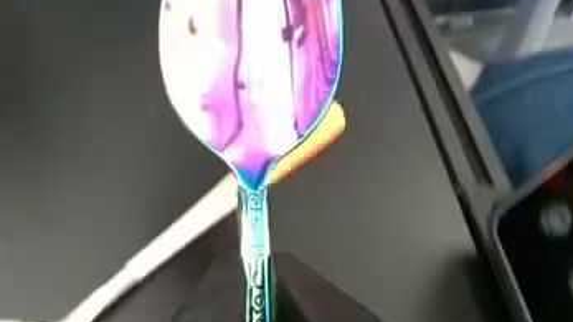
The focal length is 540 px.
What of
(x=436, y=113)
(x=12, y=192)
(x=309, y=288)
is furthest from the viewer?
(x=436, y=113)

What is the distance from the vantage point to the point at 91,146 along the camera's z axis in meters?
0.168

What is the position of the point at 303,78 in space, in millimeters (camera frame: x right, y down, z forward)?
(3, -16, 104)

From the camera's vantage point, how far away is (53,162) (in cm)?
16.1

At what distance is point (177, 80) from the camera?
10.2 cm

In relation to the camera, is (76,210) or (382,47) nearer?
(76,210)

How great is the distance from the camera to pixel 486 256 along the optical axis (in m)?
0.175

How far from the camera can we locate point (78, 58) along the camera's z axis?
191 millimetres

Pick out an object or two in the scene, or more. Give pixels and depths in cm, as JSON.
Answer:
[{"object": "iridescent purple-teal spoon", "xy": [258, 37], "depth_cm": 10.3}]

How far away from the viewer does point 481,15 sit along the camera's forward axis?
0.885 meters

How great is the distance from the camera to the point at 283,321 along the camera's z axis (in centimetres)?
8.7

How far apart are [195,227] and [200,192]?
1.6 cm

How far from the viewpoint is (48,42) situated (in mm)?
193

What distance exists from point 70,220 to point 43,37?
3.30 inches

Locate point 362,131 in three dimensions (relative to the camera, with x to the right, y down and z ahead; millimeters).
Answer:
(26, -10, 197)

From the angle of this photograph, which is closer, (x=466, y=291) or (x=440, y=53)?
(x=466, y=291)

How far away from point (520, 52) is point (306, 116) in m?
0.858

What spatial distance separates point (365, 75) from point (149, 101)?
0.085m
